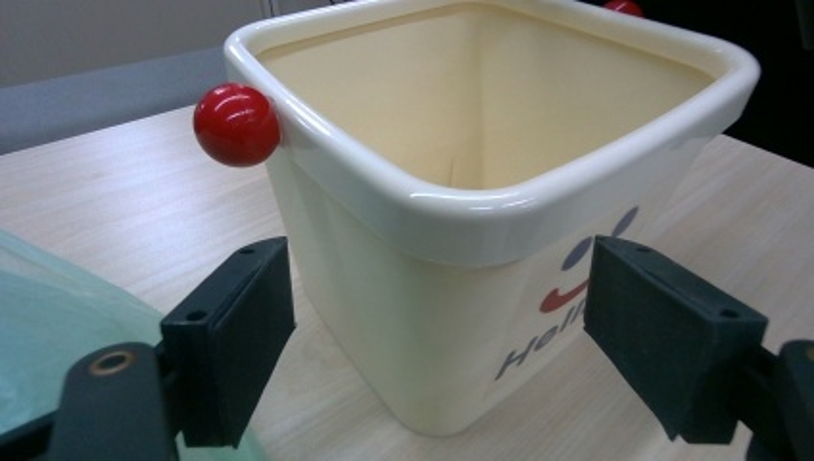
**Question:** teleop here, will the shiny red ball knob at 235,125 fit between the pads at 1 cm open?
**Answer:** no

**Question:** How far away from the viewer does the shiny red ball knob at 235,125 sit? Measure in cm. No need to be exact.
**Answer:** 12 cm

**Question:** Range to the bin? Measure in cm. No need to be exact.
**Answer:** 24 cm

